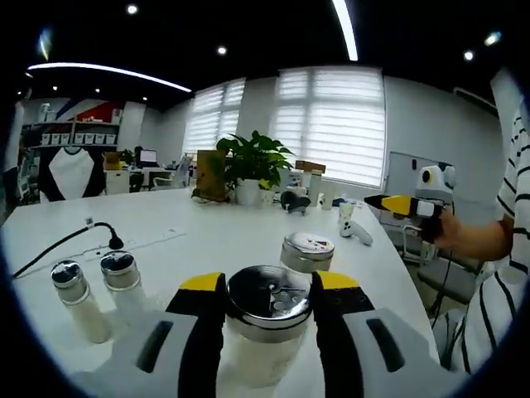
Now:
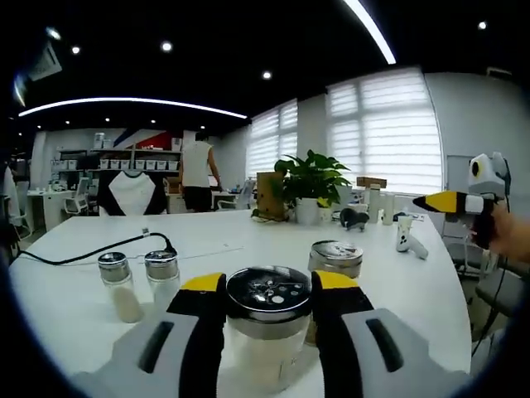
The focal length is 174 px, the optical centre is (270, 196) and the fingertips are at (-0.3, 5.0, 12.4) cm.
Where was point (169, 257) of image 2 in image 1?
[127, 260]
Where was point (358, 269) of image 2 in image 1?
[329, 263]
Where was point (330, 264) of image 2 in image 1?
[304, 258]
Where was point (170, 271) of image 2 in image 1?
[130, 278]
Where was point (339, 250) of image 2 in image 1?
[312, 243]
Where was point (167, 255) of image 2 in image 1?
[124, 257]
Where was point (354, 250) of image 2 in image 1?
[326, 243]
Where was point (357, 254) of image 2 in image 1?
[330, 248]
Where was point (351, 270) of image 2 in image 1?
[323, 264]
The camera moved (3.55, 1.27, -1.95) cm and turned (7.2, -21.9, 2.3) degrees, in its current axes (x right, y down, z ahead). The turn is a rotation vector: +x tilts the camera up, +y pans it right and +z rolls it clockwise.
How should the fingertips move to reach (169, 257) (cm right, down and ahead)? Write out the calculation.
Match in image 1: (127, 260)
Lens distortion: too large to triangulate
Estimated depth ≈ 18.1 cm
Right of the camera ≈ -12.5 cm
Down from the camera ≈ 7.5 cm
From the fingertips = (right, down, depth) - fingertips = (-12.5, 7.5, 18.1) - (-0.3, 5.0, 12.4) = (-12.2, 2.5, 5.7) cm
Between the fingers? no
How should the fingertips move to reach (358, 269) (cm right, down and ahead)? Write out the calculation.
Match in image 1: (329, 263)
Lens distortion: too large to triangulate
Estimated depth ≈ 13.5 cm
Right of the camera ≈ 8.0 cm
Down from the camera ≈ 6.7 cm
From the fingertips = (right, down, depth) - fingertips = (8.0, 6.7, 13.5) - (-0.3, 5.0, 12.4) = (8.3, 1.7, 1.1) cm
Between the fingers? no
